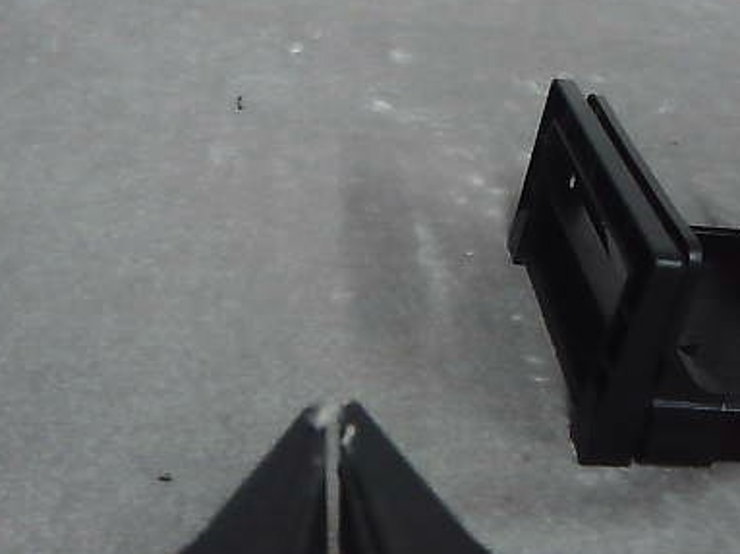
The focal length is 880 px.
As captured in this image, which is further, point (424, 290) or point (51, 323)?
point (424, 290)

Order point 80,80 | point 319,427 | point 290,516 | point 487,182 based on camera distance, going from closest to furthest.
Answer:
point 290,516 < point 319,427 < point 487,182 < point 80,80

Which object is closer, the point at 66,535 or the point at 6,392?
the point at 66,535

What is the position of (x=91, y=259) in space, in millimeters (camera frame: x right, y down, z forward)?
(-107, -7, 335)

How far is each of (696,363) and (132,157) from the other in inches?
10.02

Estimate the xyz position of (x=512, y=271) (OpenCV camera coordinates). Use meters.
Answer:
(0.059, -0.003, 0.364)

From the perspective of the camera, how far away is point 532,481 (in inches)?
10.80

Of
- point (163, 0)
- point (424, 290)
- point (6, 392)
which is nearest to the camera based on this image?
point (6, 392)

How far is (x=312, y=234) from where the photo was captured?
1.202ft

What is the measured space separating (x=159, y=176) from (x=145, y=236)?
48 mm

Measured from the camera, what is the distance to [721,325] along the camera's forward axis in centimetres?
33.8

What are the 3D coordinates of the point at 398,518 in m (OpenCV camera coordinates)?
(0.003, 0.024, 0.091)

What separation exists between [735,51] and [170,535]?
0.53 m

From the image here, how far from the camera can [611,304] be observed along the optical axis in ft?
0.90

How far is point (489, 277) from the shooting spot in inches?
14.08

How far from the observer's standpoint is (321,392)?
293 millimetres

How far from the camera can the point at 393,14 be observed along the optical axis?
1.941 feet

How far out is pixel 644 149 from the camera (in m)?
0.47

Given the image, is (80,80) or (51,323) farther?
(80,80)

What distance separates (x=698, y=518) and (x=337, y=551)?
111 mm

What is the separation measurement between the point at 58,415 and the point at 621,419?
17.3 centimetres

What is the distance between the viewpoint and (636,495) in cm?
27.6

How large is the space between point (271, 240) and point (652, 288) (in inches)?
6.57
